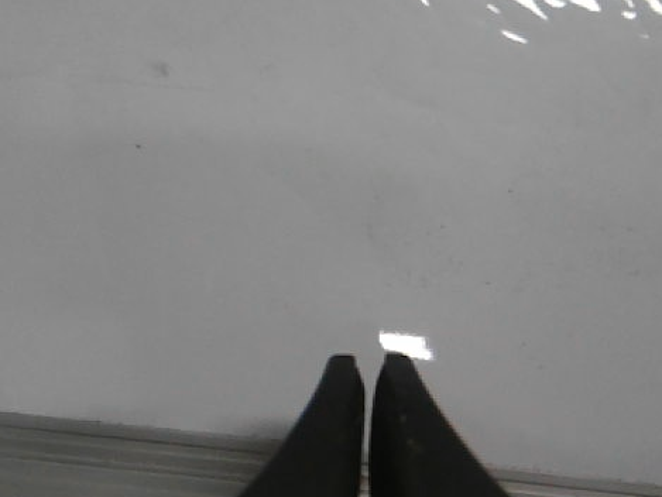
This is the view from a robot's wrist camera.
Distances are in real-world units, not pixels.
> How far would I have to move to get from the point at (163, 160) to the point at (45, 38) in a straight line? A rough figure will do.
0.04 metres.
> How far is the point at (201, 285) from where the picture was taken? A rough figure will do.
0.16 metres.
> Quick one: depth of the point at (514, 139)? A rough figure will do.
0.16 metres.
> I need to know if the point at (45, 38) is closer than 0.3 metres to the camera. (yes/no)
Yes.
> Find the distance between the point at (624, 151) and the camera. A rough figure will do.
0.16 metres.
